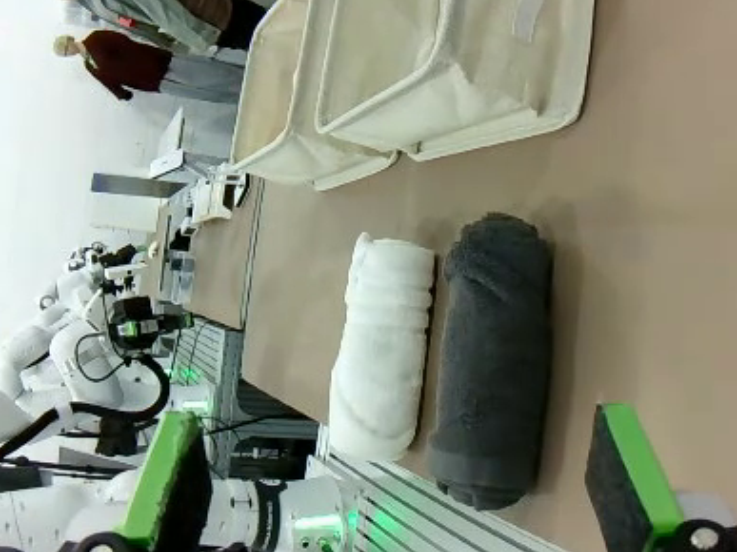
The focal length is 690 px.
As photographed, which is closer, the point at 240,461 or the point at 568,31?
the point at 568,31

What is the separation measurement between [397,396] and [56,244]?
4.777 meters

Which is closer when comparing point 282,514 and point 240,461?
point 282,514

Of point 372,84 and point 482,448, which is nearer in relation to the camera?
point 482,448

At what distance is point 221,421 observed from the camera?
223.0 cm

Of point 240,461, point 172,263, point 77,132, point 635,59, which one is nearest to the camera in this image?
point 635,59

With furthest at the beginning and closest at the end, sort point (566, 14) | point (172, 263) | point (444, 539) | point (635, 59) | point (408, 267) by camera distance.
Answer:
point (172, 263) → point (444, 539) → point (408, 267) → point (566, 14) → point (635, 59)

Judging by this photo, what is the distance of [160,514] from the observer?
0.106m

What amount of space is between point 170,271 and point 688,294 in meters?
3.216

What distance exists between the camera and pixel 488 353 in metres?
0.467

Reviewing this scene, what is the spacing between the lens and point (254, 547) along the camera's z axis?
106.4cm

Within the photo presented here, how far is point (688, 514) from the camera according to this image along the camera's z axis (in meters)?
0.099

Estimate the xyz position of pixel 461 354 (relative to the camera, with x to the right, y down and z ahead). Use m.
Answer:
(0.065, 0.056, 0.481)

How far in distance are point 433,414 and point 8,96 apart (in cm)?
512.3

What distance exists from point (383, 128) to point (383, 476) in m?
0.606

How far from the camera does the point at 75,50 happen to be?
4.842m

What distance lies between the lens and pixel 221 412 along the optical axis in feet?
7.314

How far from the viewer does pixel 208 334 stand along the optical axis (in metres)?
2.488

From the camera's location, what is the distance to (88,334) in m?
1.185

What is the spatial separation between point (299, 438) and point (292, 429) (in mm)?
42

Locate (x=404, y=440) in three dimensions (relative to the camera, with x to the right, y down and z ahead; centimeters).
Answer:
(3.3, 15.4, 63.4)

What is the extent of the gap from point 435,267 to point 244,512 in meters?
0.604

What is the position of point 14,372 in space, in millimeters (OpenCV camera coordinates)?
(-1140, 316, 2012)
